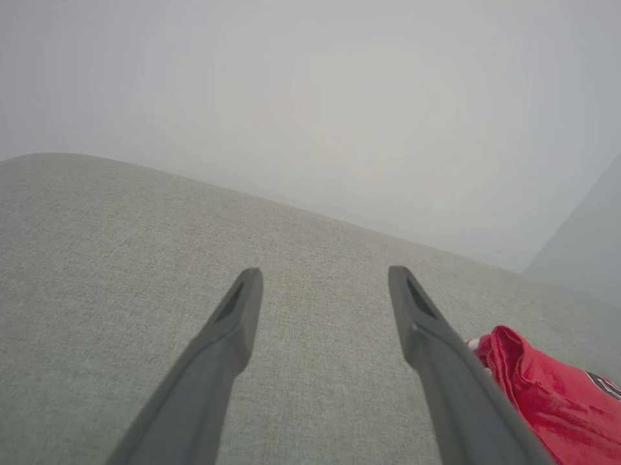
[request] Tell me the distance between pixel (180, 205) and the garment near (564, 407).
[reply] Estimated: 35.5 cm.
[request] Looking at this photo, is the garment near (564, 407) farther from the camera than pixel (72, 255)?
[reply] Nope
[request] distance camera pixel (180, 205)
[reply] Roughly 33.2 cm from the viewpoint.
[request] Checking: how far is pixel (297, 277) from my camera right now?
[reply] About 27.9 cm from the camera.
[request] Let me know the depth of pixel (337, 333).
[reply] I'd estimate 24.2 cm.
[request] Is pixel (267, 363) located more distant from the camera compared to pixel (94, 221)?
[reply] Nope
[request] Tell me how far it is between pixel (297, 277) and pixel (337, 333).
[reply] Around 6.2 cm.
[request] i need the depth for pixel (184, 247)
[reply] It's roughly 27.9 cm from the lens.
